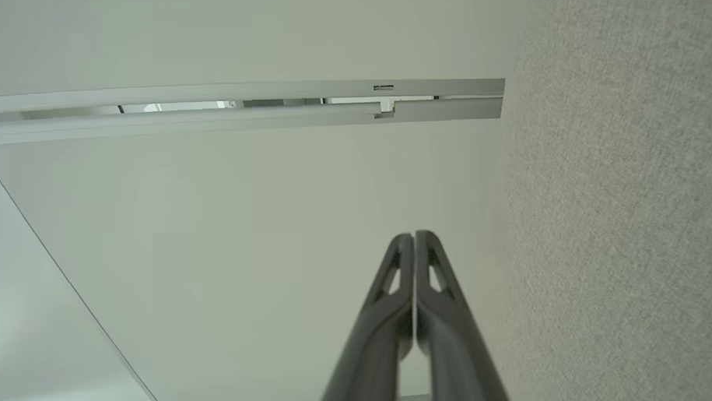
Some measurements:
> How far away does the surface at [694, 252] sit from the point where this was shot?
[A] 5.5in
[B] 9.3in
A
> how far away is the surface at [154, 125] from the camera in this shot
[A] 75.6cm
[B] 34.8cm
A
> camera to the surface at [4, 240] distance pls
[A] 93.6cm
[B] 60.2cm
A
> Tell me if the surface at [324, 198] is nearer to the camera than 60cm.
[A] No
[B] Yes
A
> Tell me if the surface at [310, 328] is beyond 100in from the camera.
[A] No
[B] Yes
A
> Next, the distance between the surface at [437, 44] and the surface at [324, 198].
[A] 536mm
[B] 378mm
B
